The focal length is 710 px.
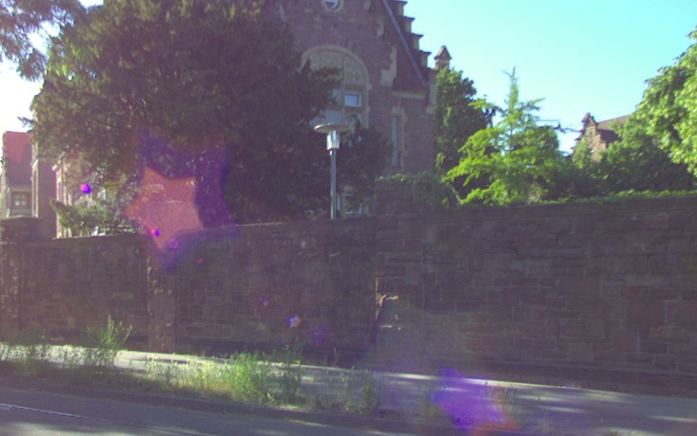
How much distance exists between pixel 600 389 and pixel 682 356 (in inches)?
37.6

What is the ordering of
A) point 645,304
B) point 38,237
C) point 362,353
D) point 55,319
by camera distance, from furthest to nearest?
point 38,237 → point 55,319 → point 362,353 → point 645,304

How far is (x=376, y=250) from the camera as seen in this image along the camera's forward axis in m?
11.0

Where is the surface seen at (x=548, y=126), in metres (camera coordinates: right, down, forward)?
(12.12, -5.42, 47.74)

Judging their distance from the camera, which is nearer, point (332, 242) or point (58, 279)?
point (332, 242)

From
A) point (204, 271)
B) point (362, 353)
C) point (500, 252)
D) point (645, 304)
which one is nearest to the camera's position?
point (645, 304)

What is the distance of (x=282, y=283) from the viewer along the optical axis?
11.8 m

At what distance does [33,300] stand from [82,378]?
6.54 m

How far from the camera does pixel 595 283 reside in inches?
376

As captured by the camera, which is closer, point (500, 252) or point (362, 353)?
point (500, 252)

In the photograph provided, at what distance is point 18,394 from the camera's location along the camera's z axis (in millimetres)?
9324

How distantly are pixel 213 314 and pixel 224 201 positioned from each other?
680 centimetres

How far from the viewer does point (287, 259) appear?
38.4 ft

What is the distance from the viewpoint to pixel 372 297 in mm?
10960

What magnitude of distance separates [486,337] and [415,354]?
101cm

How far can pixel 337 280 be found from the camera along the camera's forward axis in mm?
11245

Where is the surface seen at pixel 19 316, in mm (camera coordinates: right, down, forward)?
(-7365, 2127, 15014)

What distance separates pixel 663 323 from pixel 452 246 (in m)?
2.71

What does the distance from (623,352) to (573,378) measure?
2.08 feet

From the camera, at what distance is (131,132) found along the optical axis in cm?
2025

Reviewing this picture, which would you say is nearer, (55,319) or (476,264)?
(476,264)

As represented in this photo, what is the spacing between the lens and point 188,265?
1276cm

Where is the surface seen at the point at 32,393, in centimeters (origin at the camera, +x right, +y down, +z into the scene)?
(-443, 239, 934)
